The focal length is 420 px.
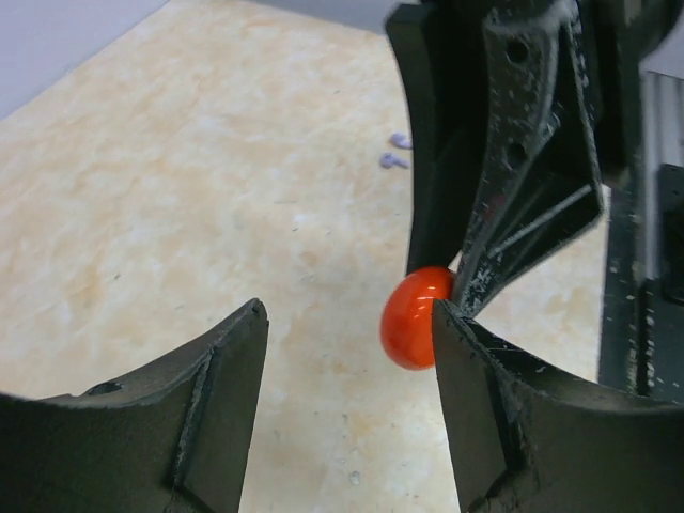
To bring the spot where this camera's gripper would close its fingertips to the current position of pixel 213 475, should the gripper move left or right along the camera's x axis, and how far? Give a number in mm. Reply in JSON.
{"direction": "left", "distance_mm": 31}

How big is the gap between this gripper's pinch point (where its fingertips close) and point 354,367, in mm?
214

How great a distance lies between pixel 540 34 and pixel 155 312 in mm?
359

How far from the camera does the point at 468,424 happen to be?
102 mm

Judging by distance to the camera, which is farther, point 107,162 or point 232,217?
point 107,162

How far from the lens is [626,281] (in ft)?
1.37

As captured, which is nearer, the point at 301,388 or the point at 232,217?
the point at 301,388

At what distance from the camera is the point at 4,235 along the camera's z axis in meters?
0.41

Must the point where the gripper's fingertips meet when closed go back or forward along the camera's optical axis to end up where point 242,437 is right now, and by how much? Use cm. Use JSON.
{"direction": "back", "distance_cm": 3.4}

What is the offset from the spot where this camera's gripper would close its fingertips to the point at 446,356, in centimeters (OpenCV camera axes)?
(2.9, 1.1, -2.4)

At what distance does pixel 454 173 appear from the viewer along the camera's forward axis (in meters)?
0.18

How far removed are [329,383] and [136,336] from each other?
0.17 metres

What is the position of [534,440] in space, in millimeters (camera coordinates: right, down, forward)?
(30, 29, 65)

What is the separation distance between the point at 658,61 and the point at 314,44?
19.88 inches

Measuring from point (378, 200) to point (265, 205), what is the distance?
0.12 m

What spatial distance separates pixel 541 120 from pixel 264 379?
0.29 meters

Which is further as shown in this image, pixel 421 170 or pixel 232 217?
pixel 232 217

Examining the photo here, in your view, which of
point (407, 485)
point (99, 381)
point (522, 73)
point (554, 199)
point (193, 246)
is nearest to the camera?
point (522, 73)

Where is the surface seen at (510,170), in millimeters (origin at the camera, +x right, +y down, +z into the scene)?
(55, -29, 141)

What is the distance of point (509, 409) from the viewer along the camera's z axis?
0.250ft

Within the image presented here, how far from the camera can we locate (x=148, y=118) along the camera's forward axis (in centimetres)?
51.4

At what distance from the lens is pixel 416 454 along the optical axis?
12.37 inches

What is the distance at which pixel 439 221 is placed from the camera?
18.4 cm

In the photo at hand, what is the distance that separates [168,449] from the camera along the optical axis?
7.0 centimetres

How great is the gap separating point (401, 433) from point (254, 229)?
23.8cm

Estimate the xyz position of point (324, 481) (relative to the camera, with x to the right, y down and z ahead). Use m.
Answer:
(-0.017, 0.163, 0.301)

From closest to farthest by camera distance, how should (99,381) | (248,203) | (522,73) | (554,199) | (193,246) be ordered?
(522,73) → (554,199) → (99,381) → (193,246) → (248,203)
